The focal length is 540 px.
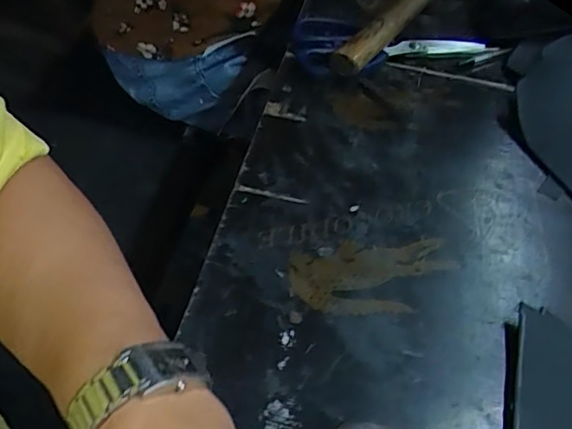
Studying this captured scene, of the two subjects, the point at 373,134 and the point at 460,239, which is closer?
the point at 460,239

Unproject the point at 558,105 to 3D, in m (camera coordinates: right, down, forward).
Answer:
(0.203, -0.081, 0.399)

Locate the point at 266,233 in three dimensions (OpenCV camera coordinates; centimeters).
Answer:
(-1.3, 1.2, 34.3)

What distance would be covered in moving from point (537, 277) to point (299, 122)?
0.199 meters

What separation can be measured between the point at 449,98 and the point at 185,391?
1.068 ft

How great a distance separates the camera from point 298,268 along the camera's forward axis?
330 millimetres

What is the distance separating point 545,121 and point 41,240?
35.0cm

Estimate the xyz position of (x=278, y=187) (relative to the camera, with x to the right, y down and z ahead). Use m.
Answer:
(-0.005, -0.019, 0.370)

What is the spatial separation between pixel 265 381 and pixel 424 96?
0.864ft

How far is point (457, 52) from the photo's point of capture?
46.2 centimetres

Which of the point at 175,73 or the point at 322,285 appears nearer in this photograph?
the point at 322,285

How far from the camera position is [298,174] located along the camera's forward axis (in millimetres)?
378

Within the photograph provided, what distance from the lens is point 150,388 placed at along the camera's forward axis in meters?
0.191

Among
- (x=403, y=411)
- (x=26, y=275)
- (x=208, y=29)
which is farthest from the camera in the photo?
(x=208, y=29)

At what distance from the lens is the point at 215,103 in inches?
25.59

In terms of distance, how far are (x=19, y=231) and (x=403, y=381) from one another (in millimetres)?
209

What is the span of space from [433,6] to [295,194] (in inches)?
9.75

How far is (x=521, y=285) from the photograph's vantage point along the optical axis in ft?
1.098

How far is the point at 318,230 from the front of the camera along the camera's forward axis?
350 millimetres

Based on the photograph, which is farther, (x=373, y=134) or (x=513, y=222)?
(x=373, y=134)

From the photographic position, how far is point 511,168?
386 mm

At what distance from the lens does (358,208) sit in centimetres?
35.9

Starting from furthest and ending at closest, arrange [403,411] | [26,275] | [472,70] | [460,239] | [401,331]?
[472,70], [460,239], [401,331], [403,411], [26,275]
